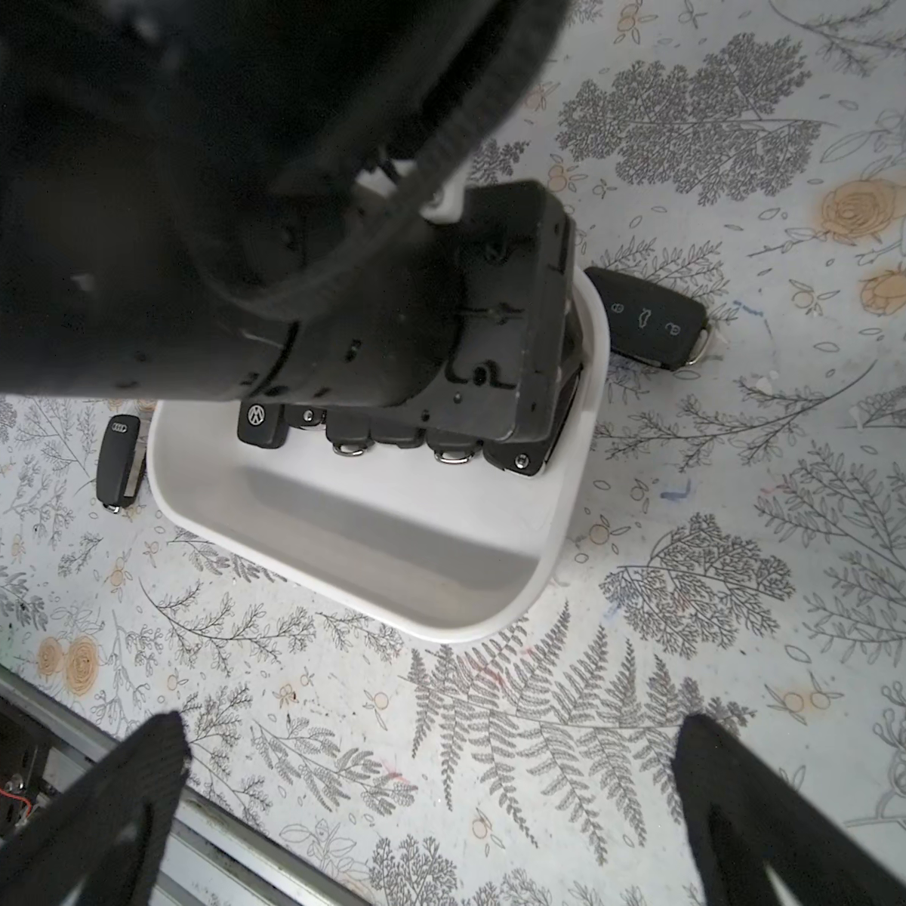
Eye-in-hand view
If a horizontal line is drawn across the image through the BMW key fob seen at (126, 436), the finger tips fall below it.
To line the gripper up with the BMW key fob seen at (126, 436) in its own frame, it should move 22.8cm left and 7.1cm down.
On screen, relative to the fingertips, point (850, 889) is lower.
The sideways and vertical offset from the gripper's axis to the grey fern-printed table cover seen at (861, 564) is 17.3cm right and 4.1cm down.
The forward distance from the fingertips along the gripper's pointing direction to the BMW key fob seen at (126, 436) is 28.1cm.
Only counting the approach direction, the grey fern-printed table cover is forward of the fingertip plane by 10.3cm.
